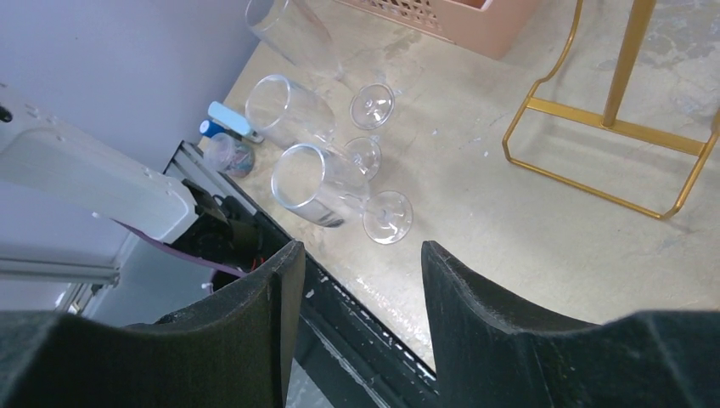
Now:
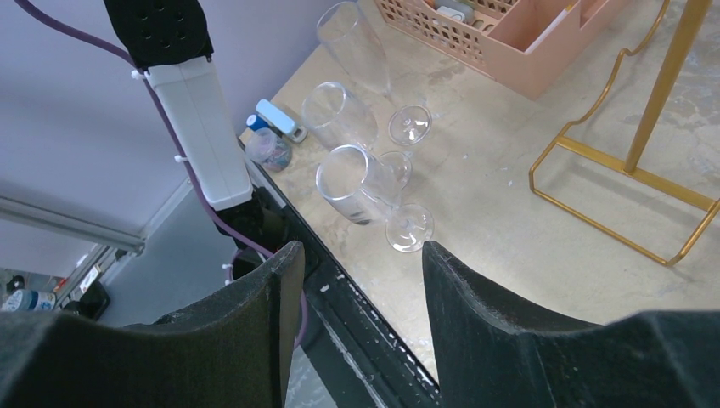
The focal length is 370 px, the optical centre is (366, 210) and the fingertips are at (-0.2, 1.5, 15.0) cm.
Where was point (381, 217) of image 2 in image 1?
[354, 213]
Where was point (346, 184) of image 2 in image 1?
[307, 185]
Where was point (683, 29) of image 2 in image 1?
out of view
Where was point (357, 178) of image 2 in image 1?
[316, 178]
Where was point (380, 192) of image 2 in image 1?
[346, 187]
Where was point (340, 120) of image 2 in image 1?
[289, 115]
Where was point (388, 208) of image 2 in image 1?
[359, 202]
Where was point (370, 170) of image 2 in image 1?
[328, 167]
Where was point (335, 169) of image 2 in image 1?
[290, 173]
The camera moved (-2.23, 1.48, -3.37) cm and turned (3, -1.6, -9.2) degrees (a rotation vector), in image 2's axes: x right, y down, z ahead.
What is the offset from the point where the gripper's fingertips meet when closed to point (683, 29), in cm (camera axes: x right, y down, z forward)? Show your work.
Same point in image 1: out of view, so can't triangulate
Depth by eye ≈ 20.4 cm
Right of the camera ≈ 17.7 cm
Down from the camera ≈ -10.1 cm
From the fingertips = (right, down, depth) - fingertips = (17.7, -10.1, 20.4) - (-0.2, 1.5, 15.0) = (17.9, -11.6, 5.4) cm
If I closed now, would that point be between the fingertips? no
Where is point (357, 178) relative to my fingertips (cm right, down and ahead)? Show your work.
Same point in image 1: (316, 178)
Lens distortion: small
Corrected for the turn = (316, 178) rotated by (-3, 1.6, 9.2) degrees = (331, 191)
Disparity in x = 331 - 357 = -26 px
Pixels from centre = 331 - 366 = -35 px
Depth = (focal length × move right - pixels from centre × move ahead) / disparity = (370 × (-2.23) - (-35) × (-3.37)) / (-26) = (-825.1 - 117.95) / (-26) = -943.05 / (-26) = 36.3 cm
Right of the camera = (x - centre x) × depth / focal length = (357 - 366) × 36.3 / 370 = -0.9 cm
Down from the camera = (y - centre y) × depth / focal length = (178 - 210) × 36.3 / 370 = -3.1 cm
From the fingertips = (right, down, depth) - fingertips = (-0.9, -3.1, 36.3) - (-0.2, 1.5, 15.0) = (-0.7, -4.6, 21.3) cm
If I closed now, would that point be between the fingertips? no
